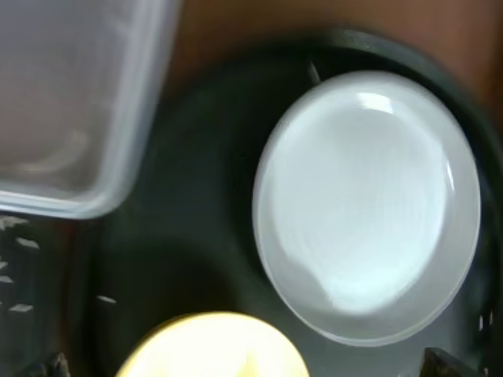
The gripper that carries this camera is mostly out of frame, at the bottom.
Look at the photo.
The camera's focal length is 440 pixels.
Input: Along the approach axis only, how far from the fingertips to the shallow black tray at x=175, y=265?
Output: 17.0 centimetres
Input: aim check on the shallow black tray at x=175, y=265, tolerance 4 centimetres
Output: no
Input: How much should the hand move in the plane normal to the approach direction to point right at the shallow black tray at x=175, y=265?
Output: left by 4.6 centimetres, down by 8.0 centimetres
